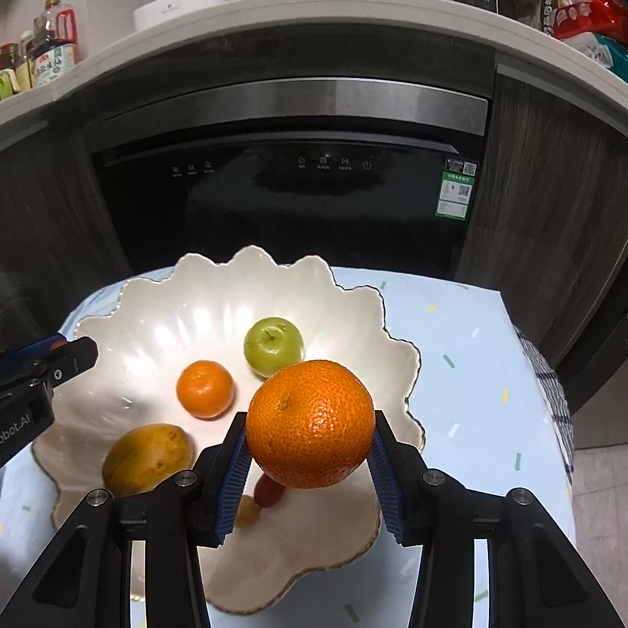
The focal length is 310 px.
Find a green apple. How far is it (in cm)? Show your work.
Pixel: (274, 344)
Edges: (245, 357), (298, 331)
Apparent span = sqrt((298 - 245)^2 + (357 - 331)^2) = 59 px
Actual span: about 4.6 cm
Distance from the camera = focal length * actual span / apparent span = 310 * 4.6 / 59 = 24.2 cm
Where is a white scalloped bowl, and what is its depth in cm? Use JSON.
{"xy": [187, 317], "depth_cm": 27.9}
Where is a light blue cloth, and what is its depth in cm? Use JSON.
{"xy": [478, 400], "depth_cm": 23.5}
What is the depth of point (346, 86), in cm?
26.3
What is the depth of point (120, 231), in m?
0.470
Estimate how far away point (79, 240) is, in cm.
42.9
